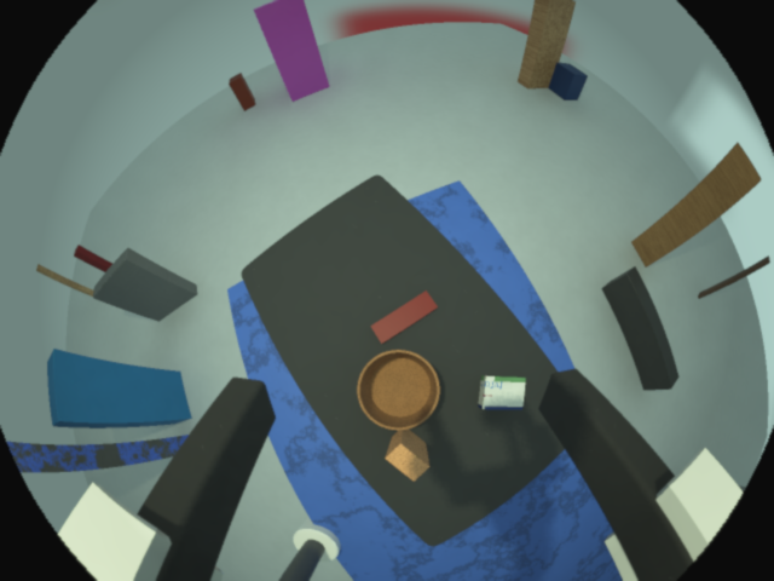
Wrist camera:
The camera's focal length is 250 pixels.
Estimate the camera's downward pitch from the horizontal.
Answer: Approx. 71°
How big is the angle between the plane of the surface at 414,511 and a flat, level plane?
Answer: Approx. 0°
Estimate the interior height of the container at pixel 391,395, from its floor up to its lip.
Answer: Approx. 5.7 cm
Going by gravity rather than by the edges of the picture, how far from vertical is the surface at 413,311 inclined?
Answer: Approx. 90°
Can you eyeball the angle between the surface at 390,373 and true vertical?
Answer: Approx. 90°
